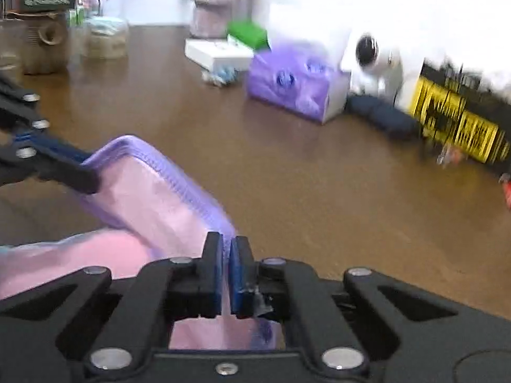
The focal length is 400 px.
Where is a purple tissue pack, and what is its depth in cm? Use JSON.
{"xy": [294, 79], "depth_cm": 56.5}
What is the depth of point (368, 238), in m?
0.335
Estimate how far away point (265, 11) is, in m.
0.977
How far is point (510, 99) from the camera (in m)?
0.439
